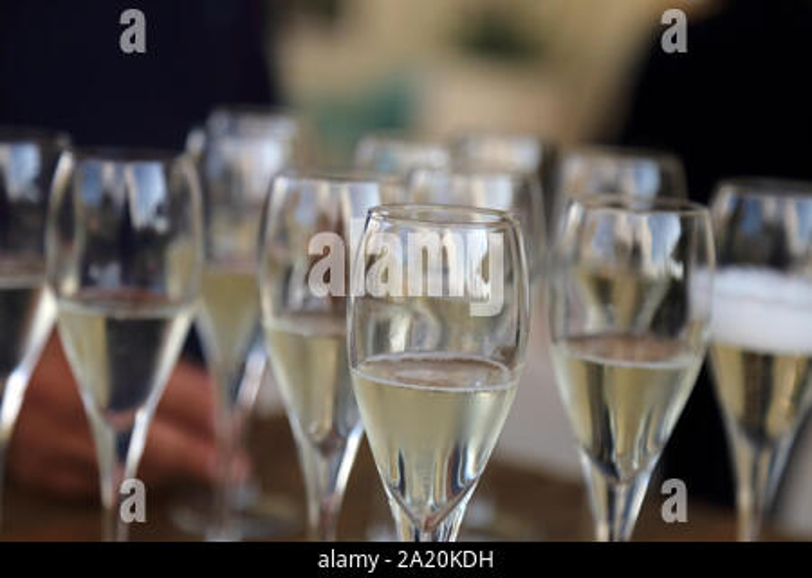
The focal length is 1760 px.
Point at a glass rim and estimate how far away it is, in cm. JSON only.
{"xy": [448, 208], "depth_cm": 62.9}
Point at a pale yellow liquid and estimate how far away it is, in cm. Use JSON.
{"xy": [432, 425], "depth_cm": 62.1}
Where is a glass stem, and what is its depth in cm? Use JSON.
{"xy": [224, 475], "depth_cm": 87.0}
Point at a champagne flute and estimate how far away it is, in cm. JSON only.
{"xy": [235, 280], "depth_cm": 84.8}
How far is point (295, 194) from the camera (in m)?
0.701
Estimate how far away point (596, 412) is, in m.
0.693
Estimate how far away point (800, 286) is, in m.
0.818
